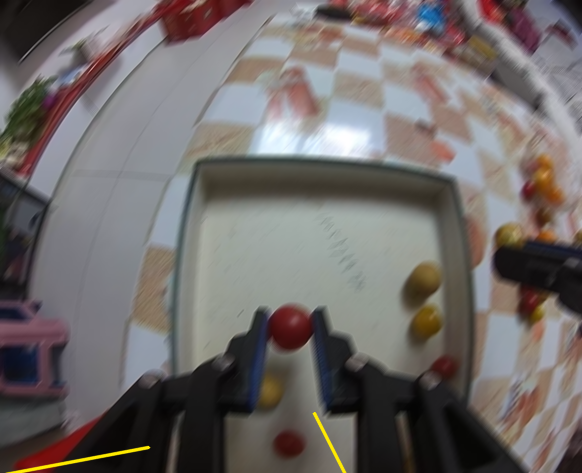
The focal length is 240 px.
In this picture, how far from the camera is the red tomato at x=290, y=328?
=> 10.6 cm
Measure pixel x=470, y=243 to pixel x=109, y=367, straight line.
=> 107.7 cm
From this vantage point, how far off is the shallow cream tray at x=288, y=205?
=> 18.7 cm
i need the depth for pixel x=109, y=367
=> 62.4 cm
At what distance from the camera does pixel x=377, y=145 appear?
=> 21.7 cm
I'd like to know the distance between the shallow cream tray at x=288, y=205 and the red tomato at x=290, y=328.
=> 10.5 cm
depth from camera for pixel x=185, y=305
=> 15.2 cm
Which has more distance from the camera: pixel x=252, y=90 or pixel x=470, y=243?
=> Pixel x=252, y=90
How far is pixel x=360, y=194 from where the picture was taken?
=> 19.2 cm
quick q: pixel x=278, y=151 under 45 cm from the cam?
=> Yes
